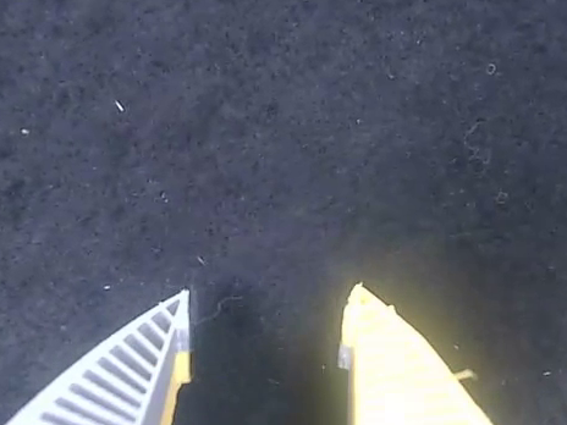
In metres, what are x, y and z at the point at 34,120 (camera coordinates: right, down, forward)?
(-0.061, -0.023, 0.135)

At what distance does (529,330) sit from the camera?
15.3cm

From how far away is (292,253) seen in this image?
0.144 meters

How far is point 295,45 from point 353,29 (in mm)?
16

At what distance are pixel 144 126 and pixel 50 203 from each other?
30 millimetres

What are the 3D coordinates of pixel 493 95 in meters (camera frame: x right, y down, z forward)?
(0.055, -0.031, 0.152)

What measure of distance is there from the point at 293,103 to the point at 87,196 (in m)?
0.057

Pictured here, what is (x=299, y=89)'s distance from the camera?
144 mm

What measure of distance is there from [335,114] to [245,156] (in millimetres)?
26

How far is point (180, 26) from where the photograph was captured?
140mm

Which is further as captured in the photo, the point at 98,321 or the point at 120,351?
the point at 98,321

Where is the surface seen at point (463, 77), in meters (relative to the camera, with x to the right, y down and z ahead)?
(0.047, -0.035, 0.150)

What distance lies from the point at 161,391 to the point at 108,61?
0.083m

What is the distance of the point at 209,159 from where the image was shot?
0.141 meters

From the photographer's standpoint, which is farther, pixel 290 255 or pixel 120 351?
pixel 290 255

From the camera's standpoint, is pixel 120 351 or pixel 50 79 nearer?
pixel 120 351

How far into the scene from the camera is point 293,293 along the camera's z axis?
14.4 centimetres

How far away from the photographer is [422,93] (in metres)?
0.149

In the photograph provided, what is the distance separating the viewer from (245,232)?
0.142 meters

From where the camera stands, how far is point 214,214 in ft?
0.464

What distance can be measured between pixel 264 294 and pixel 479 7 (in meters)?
0.094
